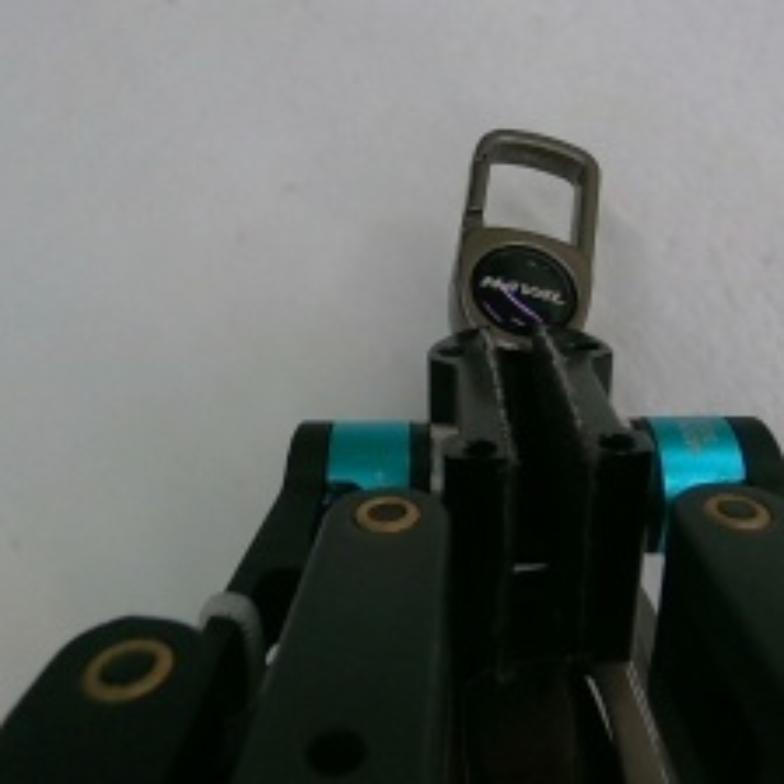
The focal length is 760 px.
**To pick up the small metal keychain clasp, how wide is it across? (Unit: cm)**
2.1 cm.

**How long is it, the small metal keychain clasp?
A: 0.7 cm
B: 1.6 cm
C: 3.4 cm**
C

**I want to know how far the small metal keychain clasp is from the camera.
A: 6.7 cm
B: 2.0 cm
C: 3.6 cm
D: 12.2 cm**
D

